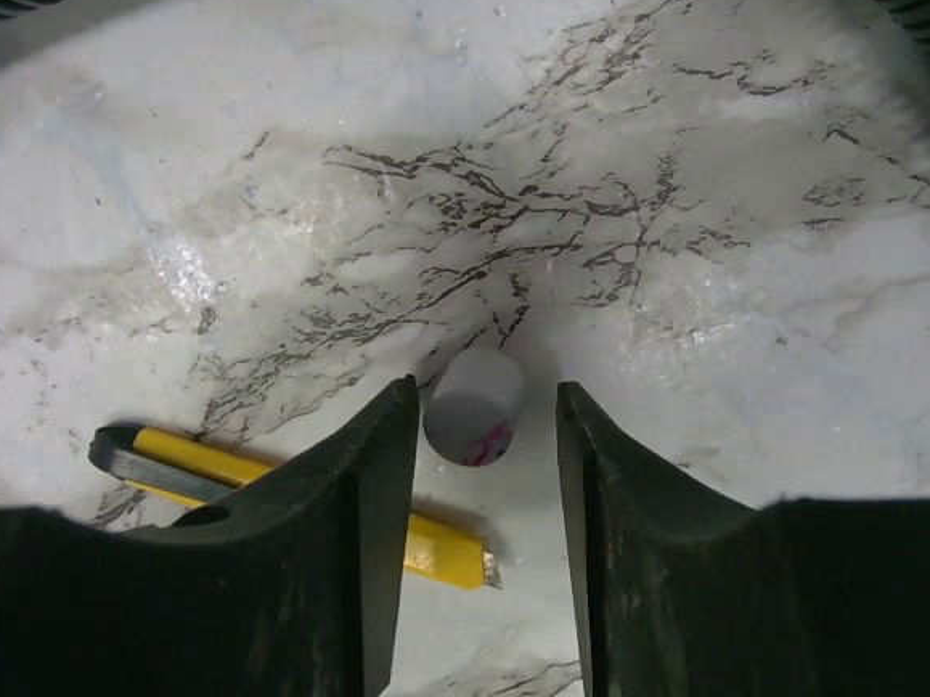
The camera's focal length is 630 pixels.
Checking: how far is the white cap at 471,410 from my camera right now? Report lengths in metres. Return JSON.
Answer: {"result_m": 0.137}
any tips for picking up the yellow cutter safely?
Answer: Grip it by the yellow body and keep clear of the metal tip, since it may be sharp.
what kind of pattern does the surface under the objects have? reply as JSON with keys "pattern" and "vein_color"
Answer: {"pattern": "marble-like veining", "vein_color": "dark gray"}
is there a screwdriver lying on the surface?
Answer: No, there's no screwdriver in view.
